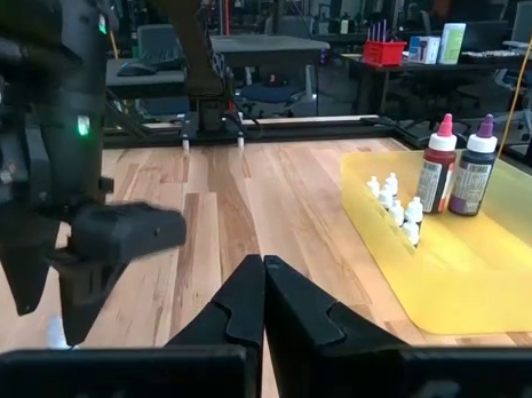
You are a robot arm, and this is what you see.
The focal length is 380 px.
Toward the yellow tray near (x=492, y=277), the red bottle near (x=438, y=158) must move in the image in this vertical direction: down.
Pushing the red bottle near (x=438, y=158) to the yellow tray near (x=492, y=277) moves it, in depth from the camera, closer
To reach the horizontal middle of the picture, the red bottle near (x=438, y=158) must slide left.
